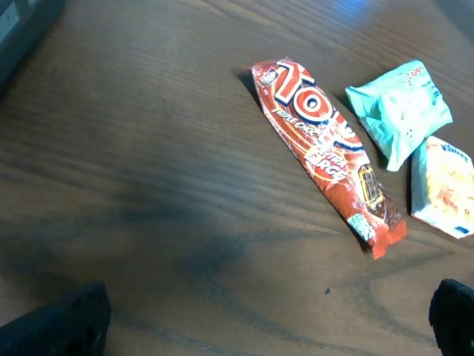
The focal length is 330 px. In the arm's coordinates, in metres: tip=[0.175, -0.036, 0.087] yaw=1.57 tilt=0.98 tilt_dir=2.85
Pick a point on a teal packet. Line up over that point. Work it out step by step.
Teal packet: pixel (401, 110)
Going straight down, the gripper lands at: (189, 321)
Offset right in the picture ≈ 0.156 m
Offset up in the picture ≈ 0.168 m
Picture right, in the arm's axes = (cos(yaw), sin(yaw)) = (cos(1.57), sin(1.57)) = (0.001, 1.000)
Picture up, in the arm's axes = (-sin(yaw), cos(yaw)) = (-1.000, 0.001)
Move = offset right × picture right + offset up × picture up = 0.156 × (0.001, 1.000) + 0.168 × (-1.000, 0.001) = (-0.168, 0.156) m
Target = tip + move = (0.175, -0.036) + (-0.168, 0.156) = (0.007, 0.120) m
Distance to move = √((-0.168)² + 0.156²) = 0.229 m
Lined up before moving (within 0.02 m)? 0.229 ≥ 0.02, so no
